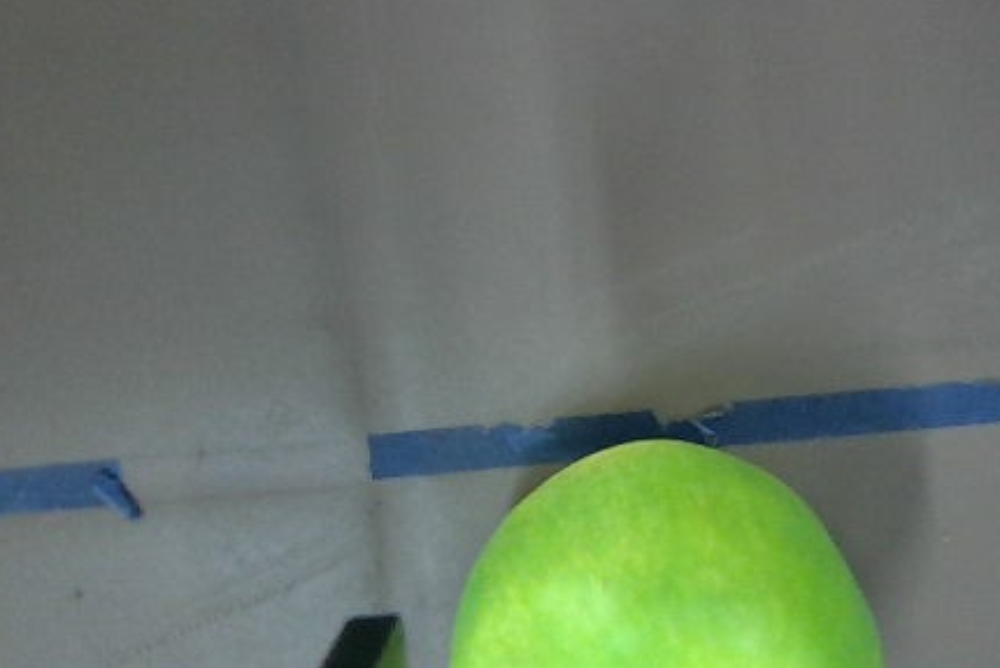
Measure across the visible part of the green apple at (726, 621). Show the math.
Physical size ≈ 7.3 cm
Edge pixels: (456, 621), (873, 621)
Apparent size = 873 - 456 = 417 px
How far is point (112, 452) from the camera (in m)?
0.22
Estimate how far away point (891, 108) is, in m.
0.21
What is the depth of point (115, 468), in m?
0.22
